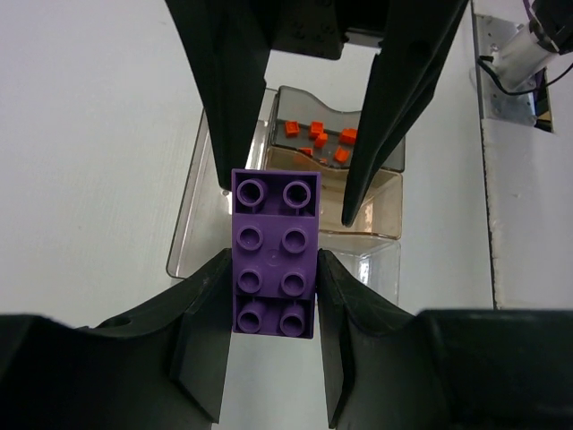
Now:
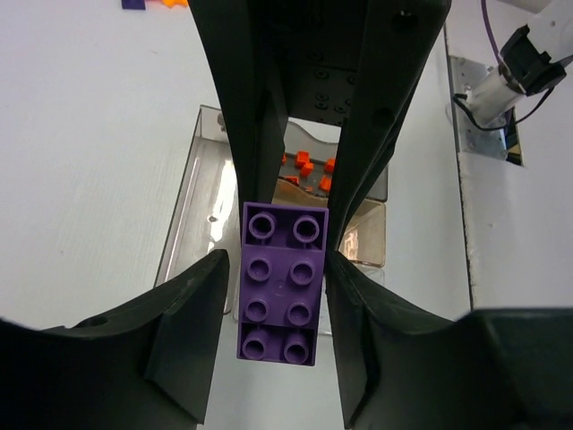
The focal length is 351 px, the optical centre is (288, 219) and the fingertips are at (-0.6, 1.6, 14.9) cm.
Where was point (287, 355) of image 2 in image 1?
[284, 327]
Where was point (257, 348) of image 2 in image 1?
[253, 321]
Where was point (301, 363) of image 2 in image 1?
[298, 335]
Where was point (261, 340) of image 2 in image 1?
[257, 313]
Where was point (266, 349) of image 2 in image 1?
[261, 322]
